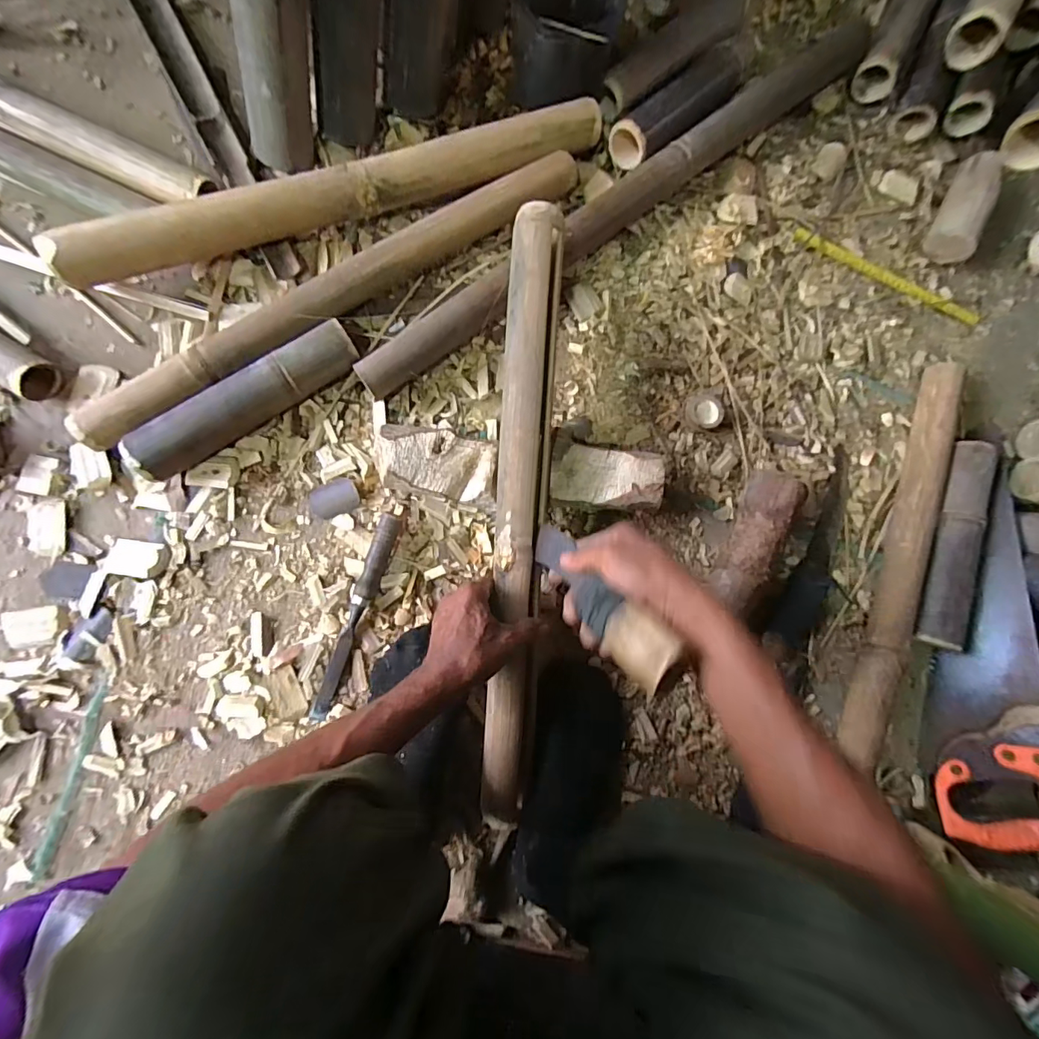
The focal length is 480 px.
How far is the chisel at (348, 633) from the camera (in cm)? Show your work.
Edge pixels: (394, 515), (314, 721)
True size parallel to the image plane: about 25.1 cm
Apparent size = sqrt((394 - 314)^2 + (721 - 515)^2) = 221 px
Distance = focal length * true size / apparent size = 480 * 25.1 / 221 = 54.5 cm
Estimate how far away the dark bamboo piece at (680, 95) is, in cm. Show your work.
Edge pixels: (610, 158), (752, 48)
True size parallel to the image plane: about 23.4 cm
Apparent size = sqrt((752 - 610)^2 + (158 - 48)^2) = 180 px
Distance = focal length * true size / apparent size = 480 * 23.4 / 180 = 62.4 cm
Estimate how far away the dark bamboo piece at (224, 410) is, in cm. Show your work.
Edge pixels: (128, 469), (353, 342)
True size parallel to the image plane: about 29.4 cm
Apparent size = sqrt((353 - 128)^2 + (469 - 342)^2) = 258 px
Distance = focal length * true size / apparent size = 480 * 29.4 / 258 = 54.7 cm
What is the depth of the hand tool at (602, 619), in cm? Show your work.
Edge pixels: (537, 539), (674, 667)
True size parallel to the image plane: about 16.4 cm
Apparent size = sqrt((674 - 537)^2 + (667 - 539)^2) = 187 px
Distance = focal length * true size / apparent size = 480 * 16.4 / 187 = 42.1 cm
